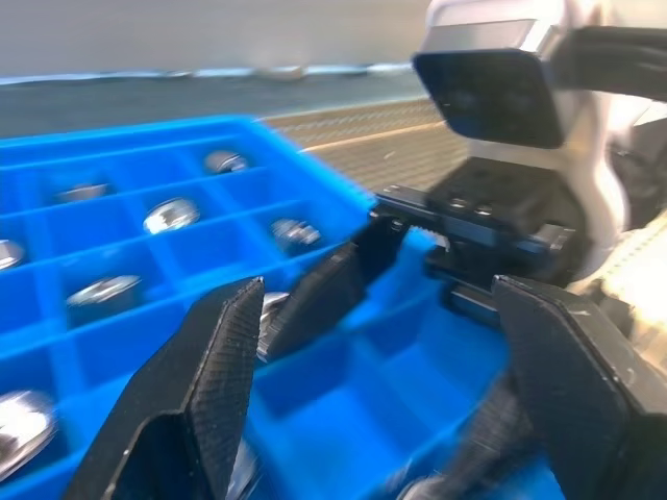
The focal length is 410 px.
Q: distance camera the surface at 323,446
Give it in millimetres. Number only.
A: 176
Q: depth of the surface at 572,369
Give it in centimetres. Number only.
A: 7.1
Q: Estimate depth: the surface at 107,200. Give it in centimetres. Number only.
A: 25.6
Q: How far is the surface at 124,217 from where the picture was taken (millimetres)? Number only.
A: 264
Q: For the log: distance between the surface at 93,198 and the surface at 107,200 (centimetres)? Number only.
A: 0.8
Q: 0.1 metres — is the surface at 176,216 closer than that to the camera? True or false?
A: false
